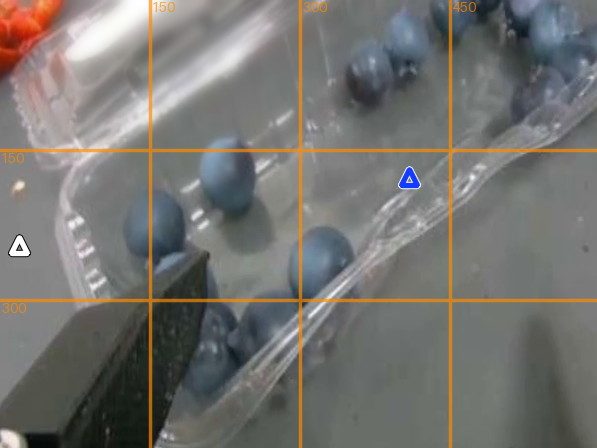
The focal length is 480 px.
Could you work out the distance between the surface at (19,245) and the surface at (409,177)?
approx. 14.2cm
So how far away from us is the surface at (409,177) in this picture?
approx. 16.9cm
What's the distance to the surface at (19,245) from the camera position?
approx. 18.7cm
